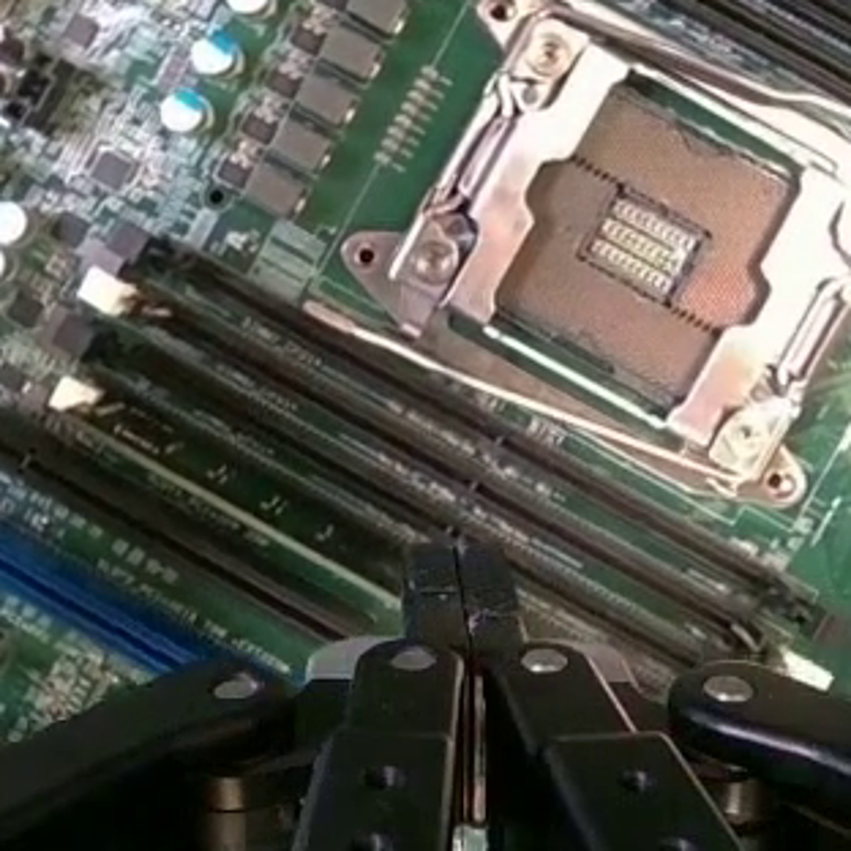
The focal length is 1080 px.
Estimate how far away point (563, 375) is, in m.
0.209
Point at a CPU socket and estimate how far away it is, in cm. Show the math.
Location: (634, 246)
Opposite edges: (449, 164), (841, 328)
Size in pixels = √((841 − 449)² + (328 − 164)²) = 425 px
True size ≈ 8.2 cm
Depth = focal length × true size / size in pixels = 1080 × 8.2 / 425 = 20.8 cm
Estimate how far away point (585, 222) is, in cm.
21.1
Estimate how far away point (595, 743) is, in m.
0.091
